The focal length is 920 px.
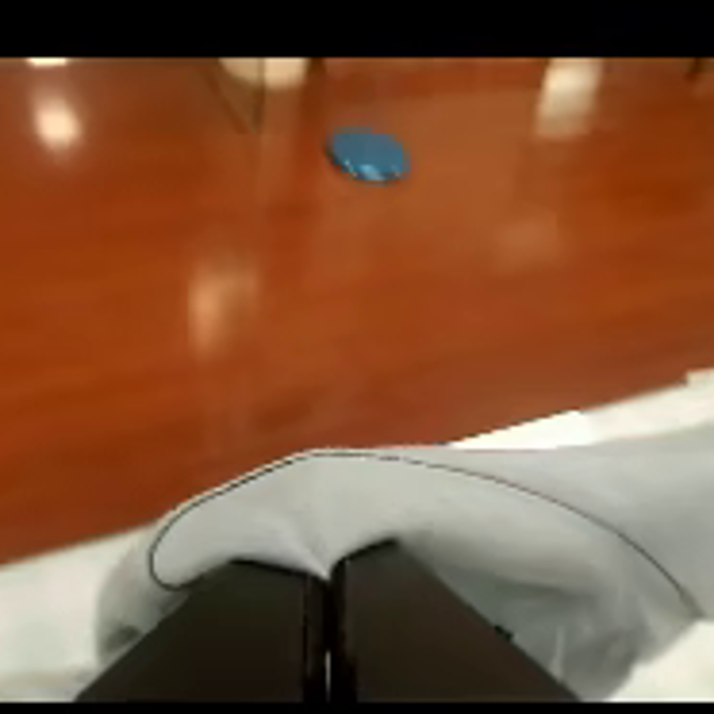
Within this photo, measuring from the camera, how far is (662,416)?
102.2 centimetres

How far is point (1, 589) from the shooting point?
77.3 cm

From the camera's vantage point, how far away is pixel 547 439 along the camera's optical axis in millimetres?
973

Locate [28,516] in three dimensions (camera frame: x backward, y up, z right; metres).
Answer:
(-0.823, -0.144, -0.296)

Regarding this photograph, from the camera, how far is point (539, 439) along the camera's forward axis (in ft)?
3.188

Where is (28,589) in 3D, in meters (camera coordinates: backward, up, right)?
(-0.778, -0.199, -0.281)

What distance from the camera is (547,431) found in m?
0.981

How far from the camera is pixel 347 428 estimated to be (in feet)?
3.172

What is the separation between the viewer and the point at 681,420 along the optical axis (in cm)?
102.4

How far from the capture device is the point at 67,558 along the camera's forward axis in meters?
0.803

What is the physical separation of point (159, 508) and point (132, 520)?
27 millimetres

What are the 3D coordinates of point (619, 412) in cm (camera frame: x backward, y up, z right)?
(-101.9, -6.2, 29.0)

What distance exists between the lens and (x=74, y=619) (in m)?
0.765
